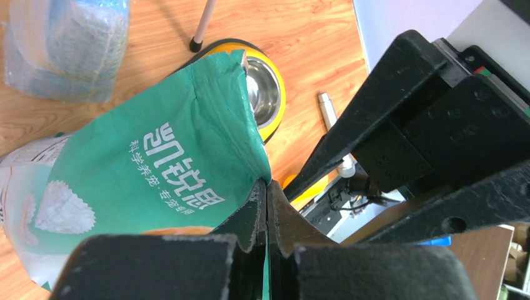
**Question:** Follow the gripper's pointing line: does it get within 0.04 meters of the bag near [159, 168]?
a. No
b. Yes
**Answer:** a

